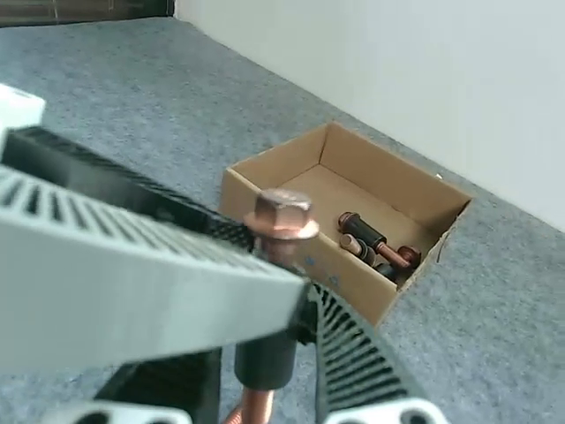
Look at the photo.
**Question:** Compared with pixel (327, 32), is the black sleeve at (265, 355) closer to the camera? Return a boolean.
**Answer:** true

**Question:** What is the distance between the camera and pixel (460, 200)?
**Answer:** Pixel (460, 200) sits about 34.2 centimeters away.

**Question:** Depth reading at pixel (365, 56)?
**Answer:** Pixel (365, 56) sits about 49.3 centimeters away.

**Question:** how far is pixel (460, 200) from the black sleeve at (265, 355) in real life
**Answer:** 27.9 centimeters

**Question:** please estimate depth for pixel (193, 185)
**Answer:** It's roughly 35.9 centimeters from the lens.

**Question:** Work out whether pixel (249, 69) or pixel (533, 289) is the more distant one.
**Answer:** Pixel (249, 69) is further away.

**Question:** Pixel (504, 61) and pixel (533, 289): distance?
**Answer:** About 22.5 centimeters, straight-line.

**Question:** What's the z-distance of pixel (504, 61) from the camera?
**Answer:** It's about 40.0 centimeters away.

